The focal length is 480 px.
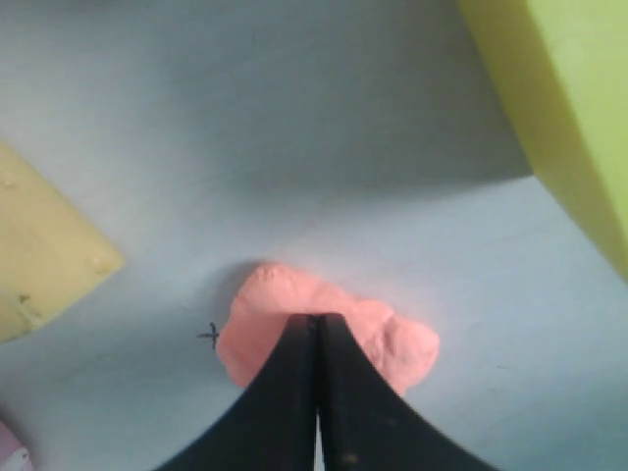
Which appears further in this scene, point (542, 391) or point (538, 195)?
point (542, 391)

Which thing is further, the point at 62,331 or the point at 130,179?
the point at 62,331

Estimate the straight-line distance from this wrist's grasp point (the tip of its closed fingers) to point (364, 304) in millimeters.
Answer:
17

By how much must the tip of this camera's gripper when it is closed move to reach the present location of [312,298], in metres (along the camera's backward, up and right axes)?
(-0.003, 0.013, -0.002)

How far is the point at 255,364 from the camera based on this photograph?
0.130 m

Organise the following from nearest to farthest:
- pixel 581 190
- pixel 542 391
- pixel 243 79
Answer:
pixel 581 190, pixel 243 79, pixel 542 391

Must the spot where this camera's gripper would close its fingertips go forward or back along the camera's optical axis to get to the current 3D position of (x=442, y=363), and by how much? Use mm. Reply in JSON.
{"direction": "forward", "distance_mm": 18}

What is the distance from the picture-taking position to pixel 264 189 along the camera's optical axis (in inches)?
4.95

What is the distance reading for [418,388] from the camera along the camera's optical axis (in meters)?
0.143

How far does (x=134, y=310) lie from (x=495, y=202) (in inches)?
4.23

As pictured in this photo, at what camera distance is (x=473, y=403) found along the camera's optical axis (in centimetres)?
14.2

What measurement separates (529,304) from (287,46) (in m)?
0.089

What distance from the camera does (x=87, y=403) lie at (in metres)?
0.167

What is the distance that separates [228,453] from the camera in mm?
63

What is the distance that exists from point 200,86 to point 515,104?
7.1cm

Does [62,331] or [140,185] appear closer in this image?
[140,185]

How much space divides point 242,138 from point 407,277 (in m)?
0.056

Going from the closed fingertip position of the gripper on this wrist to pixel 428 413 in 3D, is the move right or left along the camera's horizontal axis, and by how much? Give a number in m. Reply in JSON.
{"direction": "right", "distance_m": 0.033}

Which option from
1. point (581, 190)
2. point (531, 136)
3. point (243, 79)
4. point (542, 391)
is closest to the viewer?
point (581, 190)

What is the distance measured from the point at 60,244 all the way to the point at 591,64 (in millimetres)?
122

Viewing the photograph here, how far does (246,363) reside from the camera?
131 mm

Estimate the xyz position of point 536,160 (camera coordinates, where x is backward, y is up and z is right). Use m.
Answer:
(-0.104, 0.012, 0.048)

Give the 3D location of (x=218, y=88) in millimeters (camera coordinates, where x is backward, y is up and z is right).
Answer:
(-117, 31, -23)

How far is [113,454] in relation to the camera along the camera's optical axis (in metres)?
0.176

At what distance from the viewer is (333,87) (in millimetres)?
113

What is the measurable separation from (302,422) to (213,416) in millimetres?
100

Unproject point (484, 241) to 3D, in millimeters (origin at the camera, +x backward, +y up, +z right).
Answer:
(-122, -6, 43)
